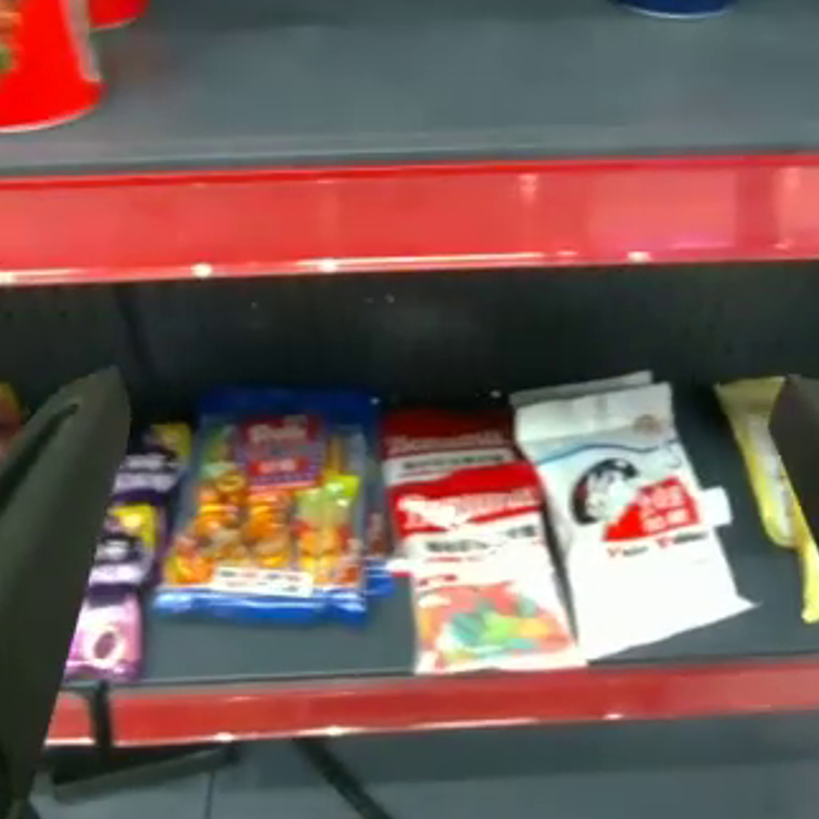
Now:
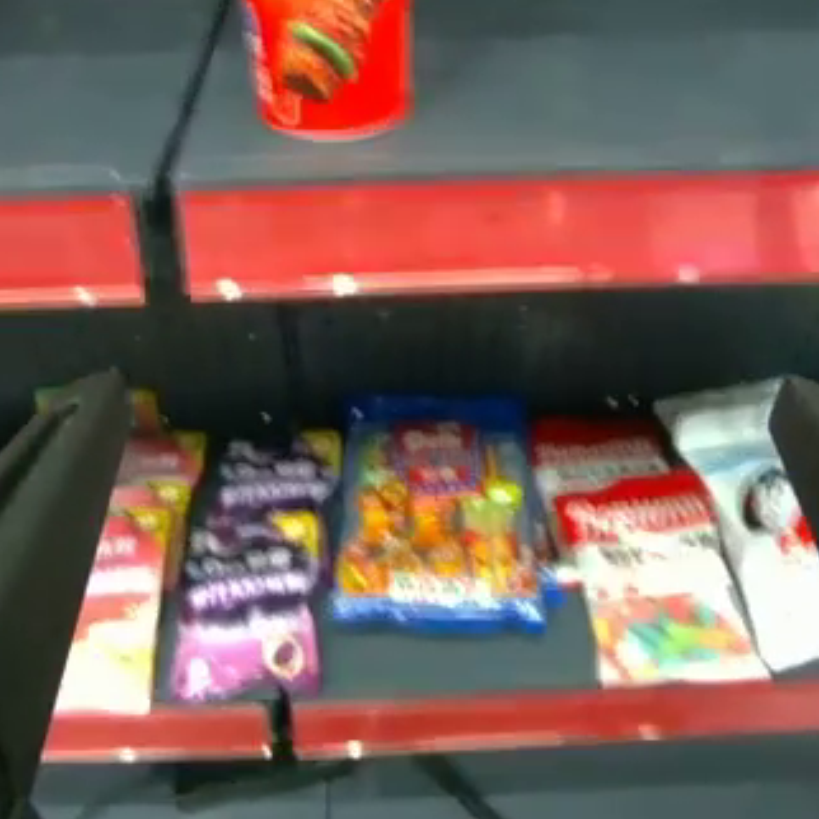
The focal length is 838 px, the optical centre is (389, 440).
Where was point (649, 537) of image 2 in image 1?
[475, 528]
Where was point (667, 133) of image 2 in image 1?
[336, 123]
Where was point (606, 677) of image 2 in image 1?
[422, 666]
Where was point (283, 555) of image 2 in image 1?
[118, 546]
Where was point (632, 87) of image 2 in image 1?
[331, 78]
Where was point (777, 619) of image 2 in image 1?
[597, 609]
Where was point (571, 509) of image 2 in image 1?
[403, 501]
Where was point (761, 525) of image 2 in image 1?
[588, 515]
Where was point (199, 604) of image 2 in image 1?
hidden
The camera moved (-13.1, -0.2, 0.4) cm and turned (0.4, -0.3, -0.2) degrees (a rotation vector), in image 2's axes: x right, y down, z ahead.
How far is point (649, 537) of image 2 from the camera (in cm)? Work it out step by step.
Match in image 1: (475, 528)
Lens distortion: small
Without the rotation = (475, 528) rotated by (-0.4, 0.3, 0.2) degrees = (479, 534)
Disparity in x = 479 − 649 = -170 px
Pixels from centre = 479 − 389 = 90 px
Depth = (focal length × move right − pixels from centre × move ahead) / disparity = (838 × (-13.1) − 90 × 0.4) / (-170) = (-10977.8 − 36) / (-170) = -11013.8 / (-170) = 64.8 cm
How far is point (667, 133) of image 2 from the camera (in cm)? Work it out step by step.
Match in image 1: (336, 123)
Lens distortion: small
Without the rotation = (336, 123) rotated by (-0.4, 0.3, 0.2) degrees = (342, 130)
Disparity in x = 342 − 667 = -325 px
Pixels from centre = 342 − 389 = -47 px
Depth = (focal length × move right − pixels from centre × move ahead) / disparity = (838 × (-13.1) − (-47) × 0.4) / (-325) = (-10977.8 − (-18.8)) / (-325) = -10959 / (-325) = 33.7 cm
